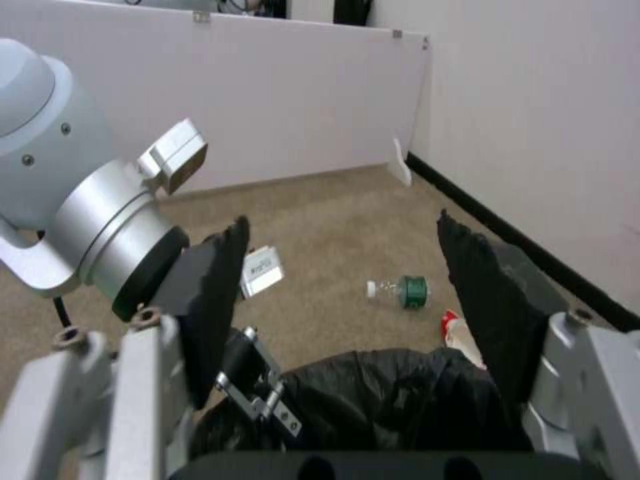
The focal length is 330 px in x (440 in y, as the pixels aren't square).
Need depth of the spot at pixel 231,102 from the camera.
Roughly 1002 millimeters.
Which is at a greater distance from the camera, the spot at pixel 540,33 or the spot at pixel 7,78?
The spot at pixel 540,33.
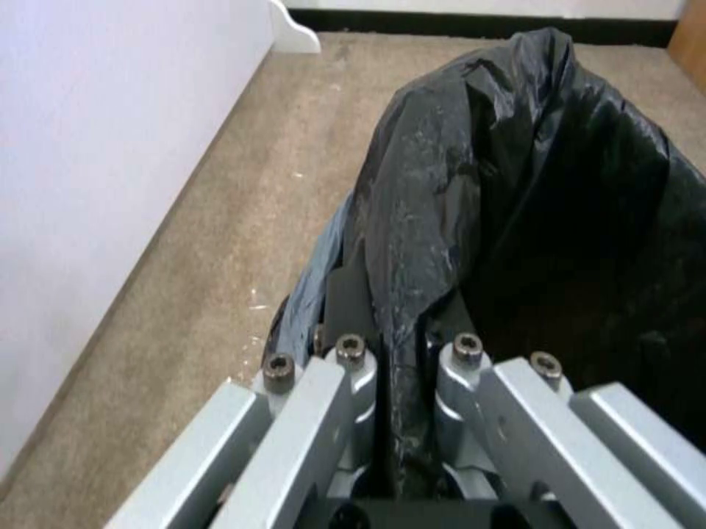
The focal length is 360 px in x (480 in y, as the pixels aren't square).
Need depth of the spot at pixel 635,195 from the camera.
Roughly 172 millimeters.
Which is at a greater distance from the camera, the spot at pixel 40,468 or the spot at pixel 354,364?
The spot at pixel 40,468.
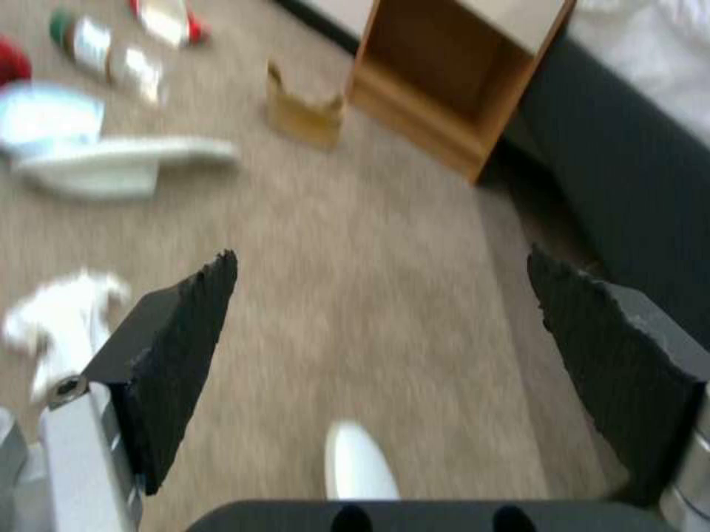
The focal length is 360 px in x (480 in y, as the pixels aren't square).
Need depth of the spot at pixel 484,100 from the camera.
Roughly 1058 millimeters.
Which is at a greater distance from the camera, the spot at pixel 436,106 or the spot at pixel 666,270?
The spot at pixel 436,106.
